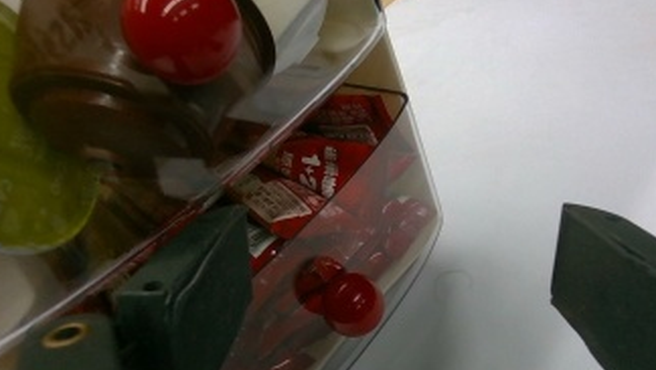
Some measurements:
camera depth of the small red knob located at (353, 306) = 11.7 centimeters
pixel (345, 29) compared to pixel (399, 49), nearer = pixel (345, 29)
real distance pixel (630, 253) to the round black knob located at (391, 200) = round black knob not visible
